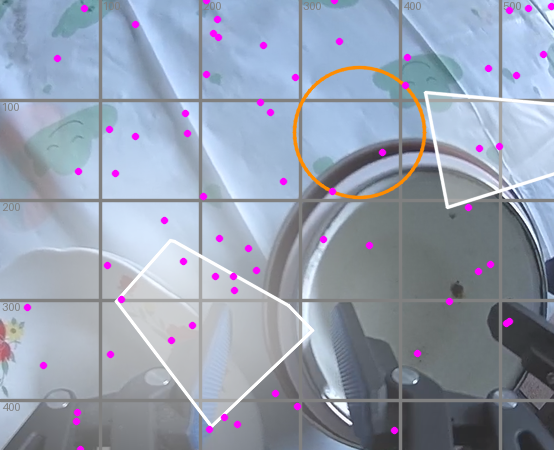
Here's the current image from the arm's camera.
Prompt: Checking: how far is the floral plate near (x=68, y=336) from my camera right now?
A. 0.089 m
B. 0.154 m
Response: B. 0.154 m

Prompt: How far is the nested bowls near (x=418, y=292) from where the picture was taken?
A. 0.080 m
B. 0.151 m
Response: B. 0.151 m

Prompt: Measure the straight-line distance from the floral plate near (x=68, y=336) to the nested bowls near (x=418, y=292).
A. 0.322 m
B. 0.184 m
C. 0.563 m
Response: B. 0.184 m

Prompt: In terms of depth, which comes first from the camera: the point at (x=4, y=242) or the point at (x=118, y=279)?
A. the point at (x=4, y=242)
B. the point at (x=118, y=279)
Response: B. the point at (x=118, y=279)

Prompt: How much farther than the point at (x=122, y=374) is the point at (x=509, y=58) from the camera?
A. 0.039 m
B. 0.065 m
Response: A. 0.039 m

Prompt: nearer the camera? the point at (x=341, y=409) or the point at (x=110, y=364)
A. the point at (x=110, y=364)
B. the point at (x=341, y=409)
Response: B. the point at (x=341, y=409)

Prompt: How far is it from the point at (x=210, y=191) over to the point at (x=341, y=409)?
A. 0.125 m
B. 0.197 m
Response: A. 0.125 m

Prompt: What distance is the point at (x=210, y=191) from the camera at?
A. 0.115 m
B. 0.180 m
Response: B. 0.180 m

